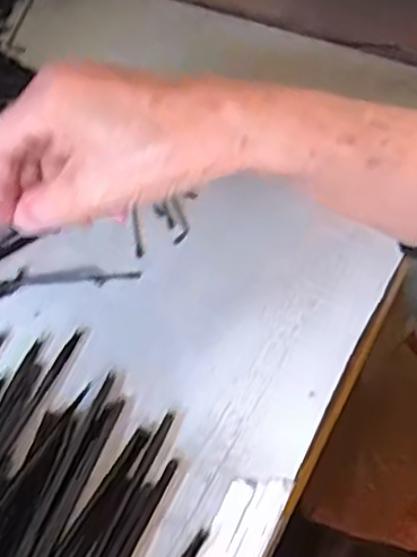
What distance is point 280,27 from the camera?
554mm

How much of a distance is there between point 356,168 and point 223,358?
104mm

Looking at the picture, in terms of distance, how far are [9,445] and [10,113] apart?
5.47 inches

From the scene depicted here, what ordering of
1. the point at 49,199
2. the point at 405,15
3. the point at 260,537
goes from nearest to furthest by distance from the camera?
the point at 260,537
the point at 49,199
the point at 405,15

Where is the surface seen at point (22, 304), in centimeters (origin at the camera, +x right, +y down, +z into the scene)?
(-9.0, 1.3, 35.1)

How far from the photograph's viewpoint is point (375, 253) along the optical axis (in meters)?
0.38

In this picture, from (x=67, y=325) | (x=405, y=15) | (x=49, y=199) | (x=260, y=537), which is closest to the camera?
(x=260, y=537)

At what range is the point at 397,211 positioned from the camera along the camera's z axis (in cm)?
31.8

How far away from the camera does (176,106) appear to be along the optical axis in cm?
28.4

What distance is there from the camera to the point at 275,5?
1.796 feet

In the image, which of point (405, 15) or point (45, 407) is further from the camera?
point (405, 15)

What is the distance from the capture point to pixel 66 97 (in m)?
0.29

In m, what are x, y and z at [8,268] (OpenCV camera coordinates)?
(-0.102, -0.005, 0.367)

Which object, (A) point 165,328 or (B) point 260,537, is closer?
(B) point 260,537

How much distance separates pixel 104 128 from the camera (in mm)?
285

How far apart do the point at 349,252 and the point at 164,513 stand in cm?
17.3

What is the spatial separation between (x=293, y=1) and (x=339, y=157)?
29.3cm

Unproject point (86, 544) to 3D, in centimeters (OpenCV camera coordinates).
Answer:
(-4.5, 9.8, 26.8)

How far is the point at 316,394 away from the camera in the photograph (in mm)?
323

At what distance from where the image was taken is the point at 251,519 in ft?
0.92

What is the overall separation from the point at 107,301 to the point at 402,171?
0.498 ft

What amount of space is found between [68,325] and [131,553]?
0.11 meters

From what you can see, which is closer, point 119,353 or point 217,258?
point 119,353
